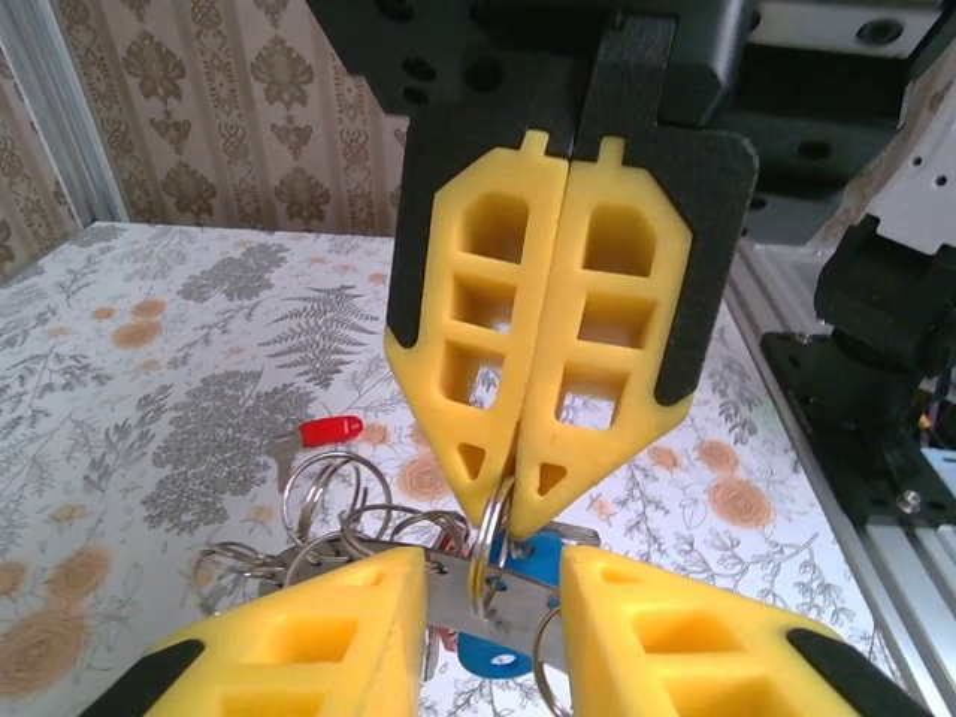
Q1. If the blue tag at pixel (489, 660) is struck on the side facing toward the red-edged tag at pixel (336, 429), which way does it get knocked from the camera's view, left or right?
A1. Right

Q2. To correct an aim that landed on the red-edged tag at pixel (336, 429) when the blue tag at pixel (489, 660) was the target, which way in the image should it move, right or left?
A2. Right

Q3. A laser rangefinder at the camera fires one pulse that strikes both the blue tag at pixel (489, 660) and the red-edged tag at pixel (336, 429). Does the reflection off the blue tag at pixel (489, 660) come back earlier?
A3. Yes

